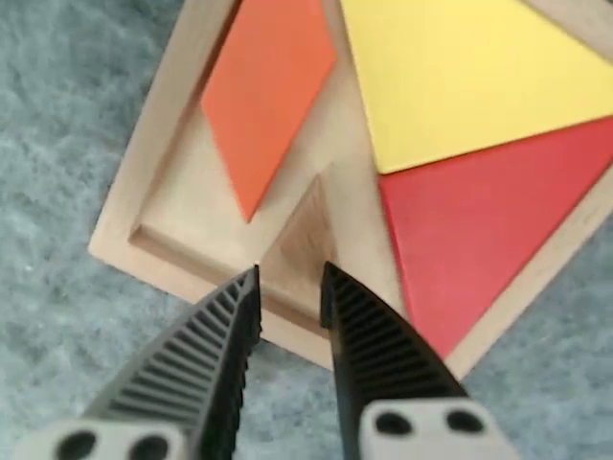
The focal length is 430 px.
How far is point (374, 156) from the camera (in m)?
0.114
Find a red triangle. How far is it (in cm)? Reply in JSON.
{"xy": [479, 230], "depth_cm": 11.6}
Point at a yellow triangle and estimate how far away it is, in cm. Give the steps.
Position in the image: (459, 77)
Edge pixels: (359, 88), (577, 40)
Apparent size = sqrt((577 - 359)^2 + (88 - 40)^2) = 223 px
Physical size: about 4.9 cm
Depth = focal length * physical size / apparent size = 430 * 4.9 / 223 = 9.4 cm
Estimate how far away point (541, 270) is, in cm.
12.0
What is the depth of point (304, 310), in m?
0.135
